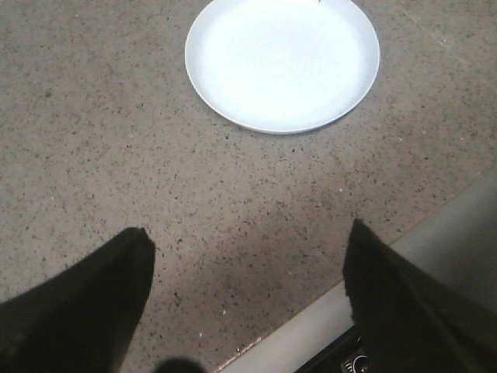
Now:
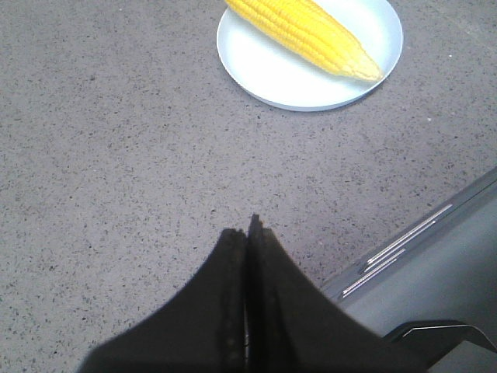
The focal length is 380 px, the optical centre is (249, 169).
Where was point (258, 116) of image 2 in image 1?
[227, 137]
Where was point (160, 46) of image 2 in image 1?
[121, 57]
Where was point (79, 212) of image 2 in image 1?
[36, 246]
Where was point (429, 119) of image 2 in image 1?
[400, 139]
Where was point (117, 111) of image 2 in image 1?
[76, 131]
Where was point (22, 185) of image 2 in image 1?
out of view
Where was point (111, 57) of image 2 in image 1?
[68, 69]
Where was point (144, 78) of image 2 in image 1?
[103, 94]
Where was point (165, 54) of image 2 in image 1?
[127, 66]
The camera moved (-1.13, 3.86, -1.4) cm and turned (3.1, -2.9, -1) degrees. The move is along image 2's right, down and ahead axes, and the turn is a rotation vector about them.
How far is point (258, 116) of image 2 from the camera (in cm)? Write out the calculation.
Same point in image 1: (227, 137)
Lens distortion: small
Without the rotation = (227, 137) rotated by (-3.1, 2.9, 1) degrees = (247, 157)
Shift in y = 157 - 116 = 41 px
Pixels from centre = 157 - 169 = -12 px
Depth = (focal length * move down - pixels from centre * move ahead) / shift = (380 * 3.86 - (-12) * (-1.4)) / 41 = (1466.8 - 16.8) / 41 = 1450 / 41 = 35.4 cm
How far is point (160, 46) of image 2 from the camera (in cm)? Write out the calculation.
Same point in image 1: (121, 57)
Lens distortion: small
Without the rotation = (121, 57) rotated by (-3.1, 2.9, 1) degrees = (145, 79)
Shift in y = 79 - 46 = 33 px
Pixels from centre = 79 - 169 = -90 px
Depth = (focal length * move down - pixels from centre * move ahead) / shift = (380 * 3.86 - (-90) * (-1.4)) / 33 = (1466.8 - 126) / 33 = 1340.8 / 33 = 40.6 cm
